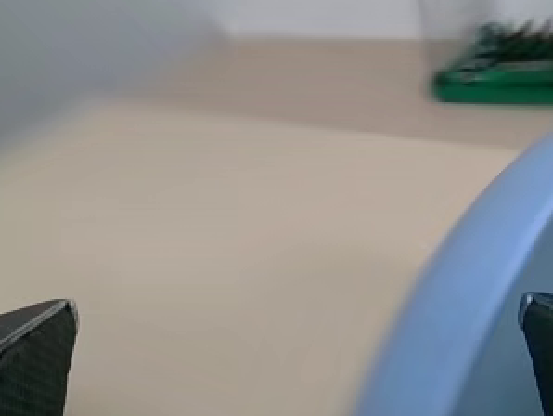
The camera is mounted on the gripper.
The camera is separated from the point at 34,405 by 0.081 m.
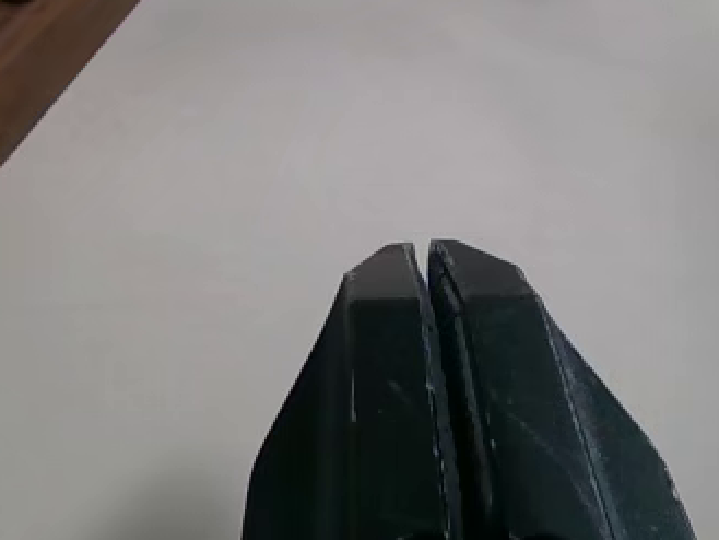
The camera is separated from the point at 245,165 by 0.187 m.
